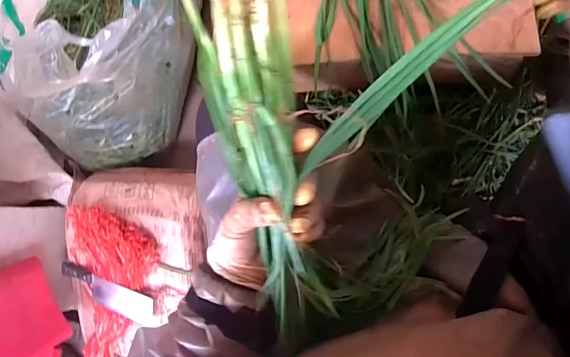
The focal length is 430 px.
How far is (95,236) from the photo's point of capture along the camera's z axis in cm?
81.7

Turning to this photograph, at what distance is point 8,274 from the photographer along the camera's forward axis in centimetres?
75.4

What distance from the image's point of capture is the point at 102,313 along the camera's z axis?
0.866 m

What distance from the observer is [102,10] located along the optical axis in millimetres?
873

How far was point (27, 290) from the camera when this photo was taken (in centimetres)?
77.1

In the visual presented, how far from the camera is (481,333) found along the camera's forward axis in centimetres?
26.6

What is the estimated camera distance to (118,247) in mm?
802

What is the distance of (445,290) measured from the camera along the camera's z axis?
0.374 metres

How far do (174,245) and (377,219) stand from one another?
461 millimetres

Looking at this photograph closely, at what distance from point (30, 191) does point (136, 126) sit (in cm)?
36.9

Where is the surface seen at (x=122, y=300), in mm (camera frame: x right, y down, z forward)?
(-357, 259, 849)

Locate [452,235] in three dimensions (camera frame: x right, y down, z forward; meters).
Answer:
(0.189, 0.065, 0.452)

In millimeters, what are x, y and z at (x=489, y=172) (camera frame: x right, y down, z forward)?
(381, -13, 730)

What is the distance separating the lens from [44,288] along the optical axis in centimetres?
79.1
